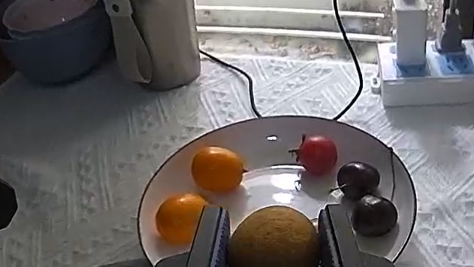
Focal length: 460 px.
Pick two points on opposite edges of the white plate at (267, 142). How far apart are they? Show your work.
Physical span ≈ 18.1 cm
Opposite edges: (145, 190), (413, 187)
Span in pixels = √((413 − 145)² + (190 − 187)²) = 268 px
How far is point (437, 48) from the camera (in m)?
0.422
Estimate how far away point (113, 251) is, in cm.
30.2
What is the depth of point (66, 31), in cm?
43.5
